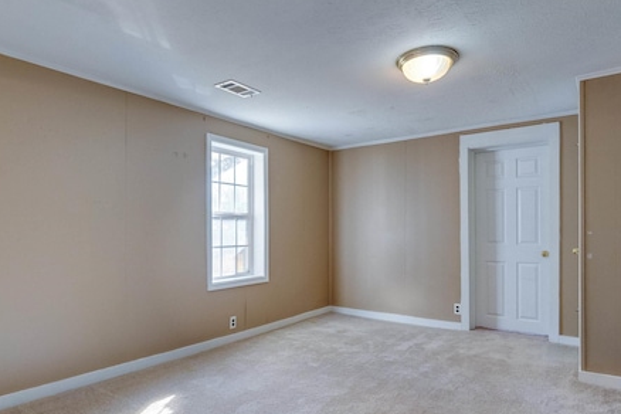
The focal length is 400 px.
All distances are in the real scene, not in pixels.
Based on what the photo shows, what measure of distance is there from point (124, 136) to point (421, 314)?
3.86 meters

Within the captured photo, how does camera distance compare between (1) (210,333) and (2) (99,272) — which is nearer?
(2) (99,272)

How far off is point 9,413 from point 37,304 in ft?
2.33

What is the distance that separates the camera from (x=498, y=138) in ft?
14.8

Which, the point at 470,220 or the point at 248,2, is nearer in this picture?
the point at 248,2

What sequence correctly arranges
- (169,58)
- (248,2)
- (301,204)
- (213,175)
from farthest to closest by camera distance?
(301,204) → (213,175) → (169,58) → (248,2)

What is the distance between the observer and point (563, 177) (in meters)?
4.05

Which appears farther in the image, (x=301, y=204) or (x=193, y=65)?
(x=301, y=204)

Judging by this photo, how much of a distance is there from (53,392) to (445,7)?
362 cm

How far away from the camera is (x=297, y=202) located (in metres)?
5.34

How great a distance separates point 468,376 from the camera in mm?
3177

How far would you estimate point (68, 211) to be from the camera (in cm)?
314

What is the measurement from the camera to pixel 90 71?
3.20 m

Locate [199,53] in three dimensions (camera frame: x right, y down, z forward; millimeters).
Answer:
(-745, -1030, 2813)

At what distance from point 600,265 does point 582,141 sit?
3.22 feet

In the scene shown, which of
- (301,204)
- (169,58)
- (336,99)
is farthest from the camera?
(301,204)

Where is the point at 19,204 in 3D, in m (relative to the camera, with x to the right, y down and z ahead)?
(-2.01, -0.01, 2.89)

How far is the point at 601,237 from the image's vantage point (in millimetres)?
2980

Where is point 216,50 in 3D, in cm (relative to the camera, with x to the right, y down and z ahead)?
(-62, -103, 276)

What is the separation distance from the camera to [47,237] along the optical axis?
3017 millimetres

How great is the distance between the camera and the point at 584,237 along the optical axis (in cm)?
306

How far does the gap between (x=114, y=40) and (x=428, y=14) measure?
1939 millimetres

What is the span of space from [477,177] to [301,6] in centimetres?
341
